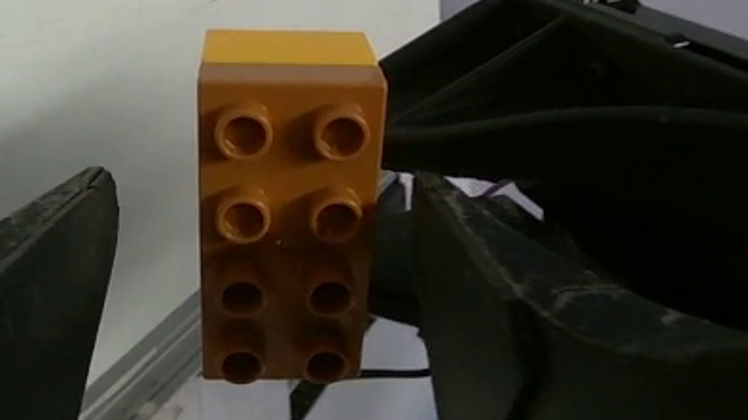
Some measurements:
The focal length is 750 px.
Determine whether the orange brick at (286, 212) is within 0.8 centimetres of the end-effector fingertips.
no
